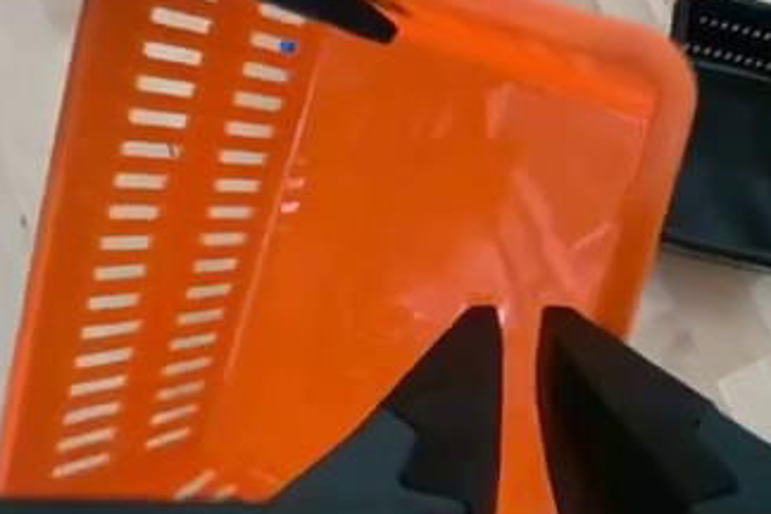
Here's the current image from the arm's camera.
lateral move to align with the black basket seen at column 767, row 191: 18.6 cm right
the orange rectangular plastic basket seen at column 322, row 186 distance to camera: 19.9 cm
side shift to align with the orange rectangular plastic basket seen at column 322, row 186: 4.3 cm left
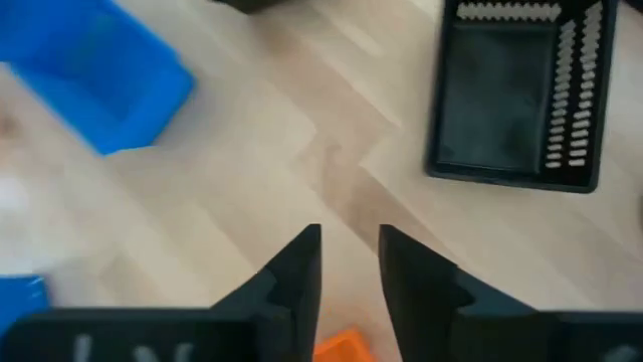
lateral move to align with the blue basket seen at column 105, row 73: 24.8 cm left
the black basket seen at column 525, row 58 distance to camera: 27.4 cm
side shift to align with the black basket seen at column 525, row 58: 16.3 cm right
